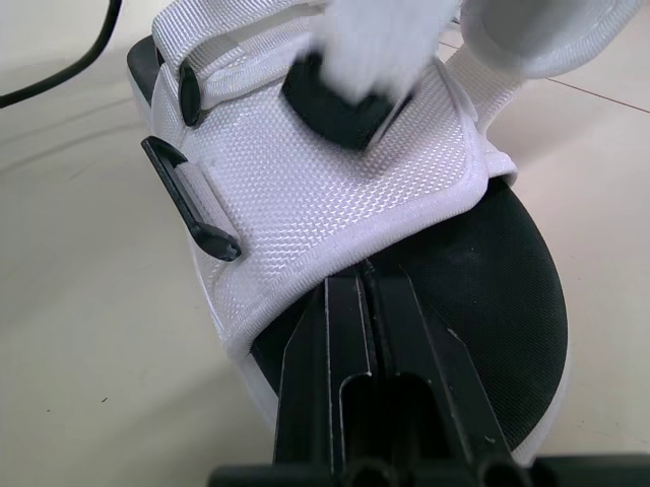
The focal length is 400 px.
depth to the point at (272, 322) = 9.4 cm
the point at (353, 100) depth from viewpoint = 8.5 cm
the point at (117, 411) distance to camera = 10.6 cm
